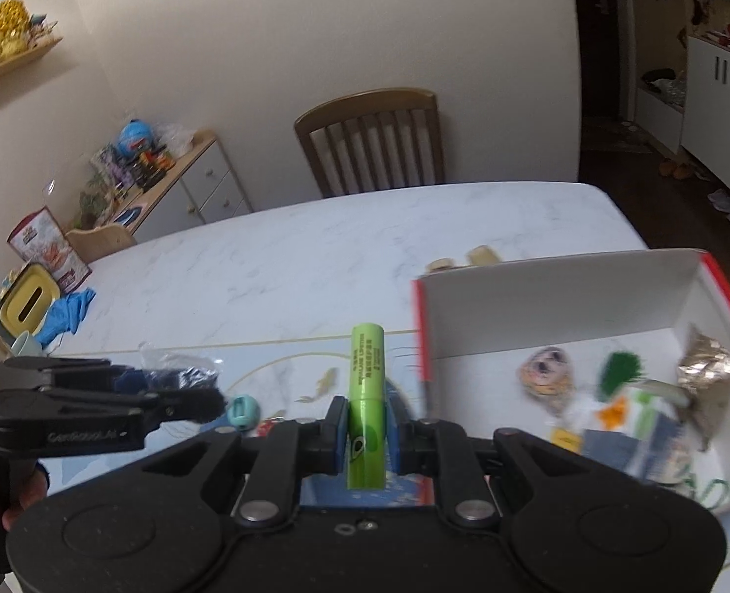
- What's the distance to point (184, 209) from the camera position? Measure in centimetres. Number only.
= 98.4
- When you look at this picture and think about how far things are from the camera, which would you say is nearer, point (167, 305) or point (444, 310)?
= point (444, 310)
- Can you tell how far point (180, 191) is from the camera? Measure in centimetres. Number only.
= 96.1
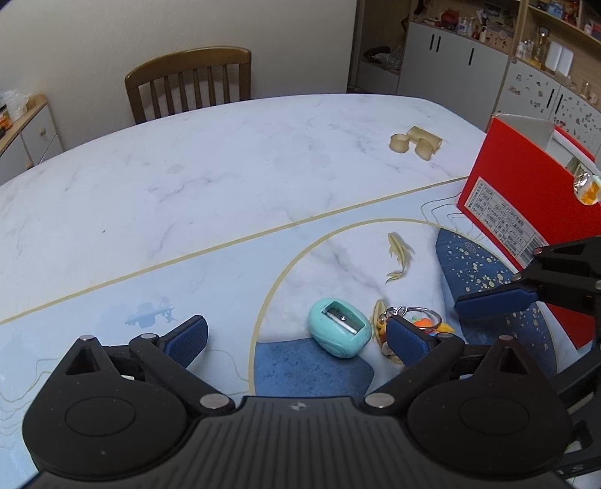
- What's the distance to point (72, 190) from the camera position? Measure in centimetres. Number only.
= 25.5
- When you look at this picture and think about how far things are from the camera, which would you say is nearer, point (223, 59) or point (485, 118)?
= point (223, 59)
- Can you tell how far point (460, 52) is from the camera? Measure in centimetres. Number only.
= 144.8
